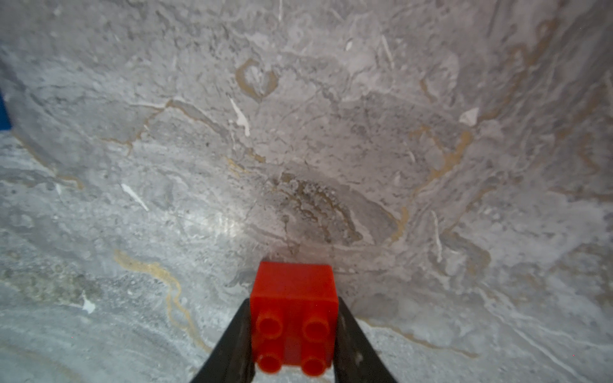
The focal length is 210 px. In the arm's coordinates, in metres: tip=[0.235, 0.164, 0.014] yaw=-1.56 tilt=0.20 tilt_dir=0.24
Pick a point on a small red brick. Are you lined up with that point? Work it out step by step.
Small red brick: at (294, 315)
Going straight down, the gripper lands at: (295, 311)
Offset right in the image ≈ 0.000 m
Offset up in the image ≈ 0.010 m
Image right, in the arm's axes = (cos(yaw), sin(yaw)) = (cos(-1.56), sin(-1.56)) = (0.011, -1.000)
Image up, in the arm's axes = (-sin(yaw), cos(yaw)) = (1.000, 0.011)
Move = offset right × image right + offset up × image up = 0.000 × (0.011, -1.000) + 0.010 × (1.000, 0.011) = (0.010, 0.000) m
Target = tip + move = (0.235, 0.164) + (0.010, 0.000) = (0.245, 0.164) m
Distance to move = √(0.010² + 0.000²) = 0.010 m
Lined up (within 0.02 m)? 0.010 < 0.02, so yes
